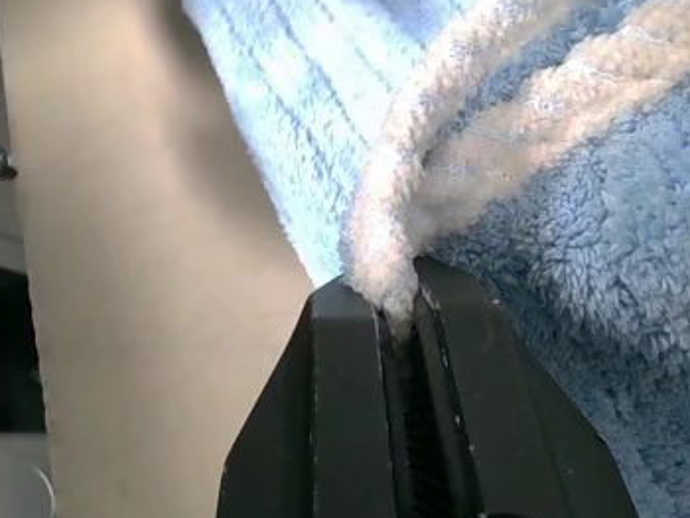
The distance between the lens and the point at (148, 310) is 202 millimeters.
Taking the point at (395, 471) as the reference, the point at (527, 213) is farther away by 34 millimeters.
The distance between the lens and the point at (519, 268) is 98 millimeters.
The camera's distance to the point at (458, 117) comes out to 96 millimeters.
The vector from the point at (519, 268) to the point at (458, 117) has a length of 20 millimeters.
Comparing how far the point at (178, 337) and the point at (231, 461) are from the camera, the farther is the point at (178, 337).
The direct distance between the point at (178, 337) and the point at (148, 310) works out to 14 millimeters.
